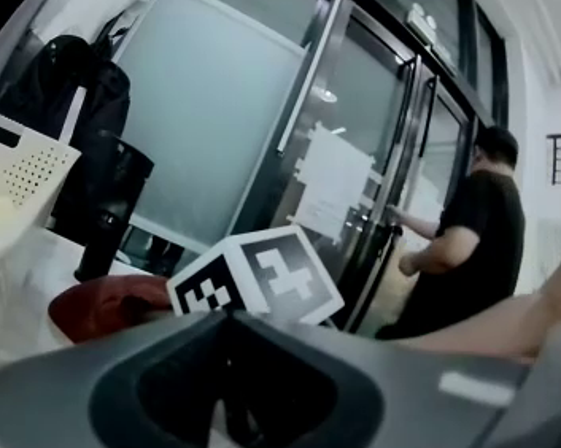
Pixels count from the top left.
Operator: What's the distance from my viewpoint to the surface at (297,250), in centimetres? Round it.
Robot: 16 centimetres
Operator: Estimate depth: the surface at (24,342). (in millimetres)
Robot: 138 millimetres
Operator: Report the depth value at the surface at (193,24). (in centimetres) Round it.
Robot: 90 centimetres
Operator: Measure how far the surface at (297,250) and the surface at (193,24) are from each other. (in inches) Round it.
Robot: 52 inches
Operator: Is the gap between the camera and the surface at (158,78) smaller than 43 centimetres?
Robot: no
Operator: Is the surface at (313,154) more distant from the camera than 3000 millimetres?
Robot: no
